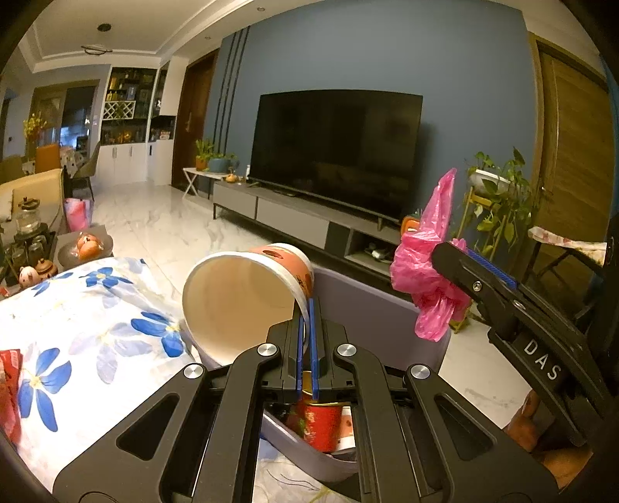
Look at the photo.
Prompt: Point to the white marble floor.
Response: 163,228

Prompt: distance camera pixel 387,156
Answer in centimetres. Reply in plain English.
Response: The camera sees pixel 387,156 at a depth of 132 centimeters.

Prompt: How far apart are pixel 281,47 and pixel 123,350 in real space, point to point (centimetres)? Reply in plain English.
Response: The segment joining pixel 281,47 and pixel 123,350 has a length of 260 centimeters.

